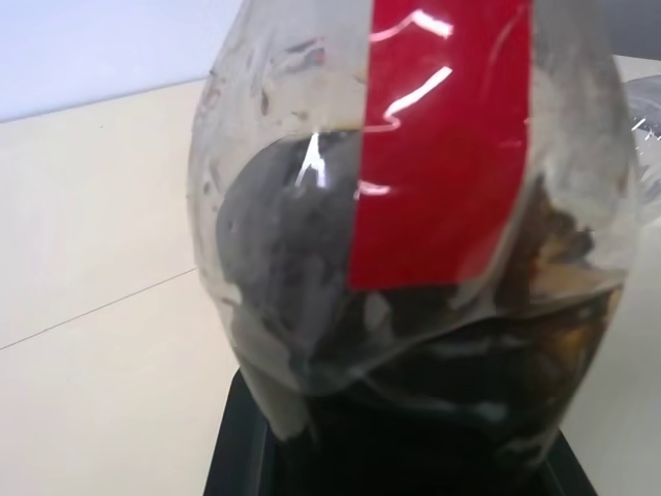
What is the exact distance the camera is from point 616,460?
0.131 meters

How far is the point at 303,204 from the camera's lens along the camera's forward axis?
0.418 feet

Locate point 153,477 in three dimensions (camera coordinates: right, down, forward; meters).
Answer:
(-0.058, 0.075, 0.133)

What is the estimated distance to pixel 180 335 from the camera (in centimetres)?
18.1

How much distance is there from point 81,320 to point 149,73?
16.54 inches

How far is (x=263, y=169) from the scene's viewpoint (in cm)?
14.4

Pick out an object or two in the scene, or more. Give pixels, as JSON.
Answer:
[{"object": "dark drink", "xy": [434, 414]}]

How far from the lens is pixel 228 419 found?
64 millimetres

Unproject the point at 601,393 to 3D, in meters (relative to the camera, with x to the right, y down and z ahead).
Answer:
(0.101, 0.053, 0.150)

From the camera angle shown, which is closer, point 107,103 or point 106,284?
point 106,284

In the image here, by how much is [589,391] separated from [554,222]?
7.3cm

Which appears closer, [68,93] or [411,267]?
[411,267]

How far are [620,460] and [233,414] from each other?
135 mm

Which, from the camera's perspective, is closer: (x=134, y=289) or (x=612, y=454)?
(x=612, y=454)

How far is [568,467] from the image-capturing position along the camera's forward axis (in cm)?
6.2

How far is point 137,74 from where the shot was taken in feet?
1.641

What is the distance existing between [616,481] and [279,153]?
153 millimetres

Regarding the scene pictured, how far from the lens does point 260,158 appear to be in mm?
150
